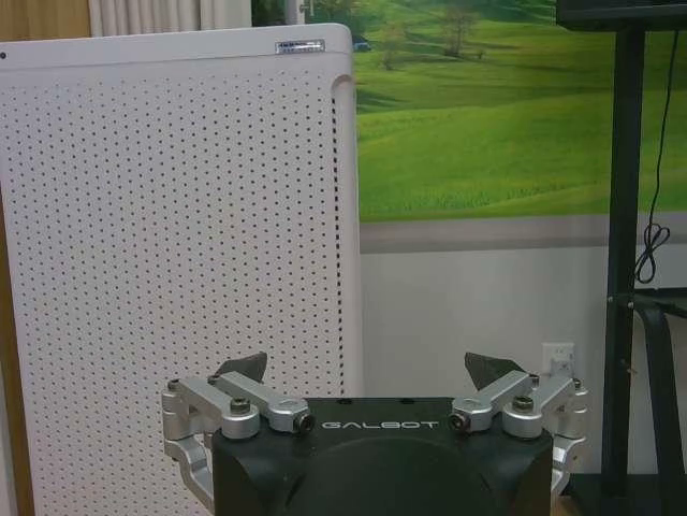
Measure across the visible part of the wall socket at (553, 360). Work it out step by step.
Actual size: about 7.9 cm
Opposite edges: (542, 360), (573, 360)
Size in pixels = 573 - 542 = 31 px
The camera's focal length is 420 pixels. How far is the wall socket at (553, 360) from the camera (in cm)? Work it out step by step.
Distance from the camera = focal length * actual size / size in pixels = 420 * 7.9 / 31 = 107.0 cm
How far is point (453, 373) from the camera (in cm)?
116.1
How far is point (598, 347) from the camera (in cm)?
112.4
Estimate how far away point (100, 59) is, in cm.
62.0
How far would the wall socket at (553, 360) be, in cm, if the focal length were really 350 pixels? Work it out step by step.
Distance from the camera = focal length * actual size / size in pixels = 350 * 7.9 / 31 = 89.2 cm
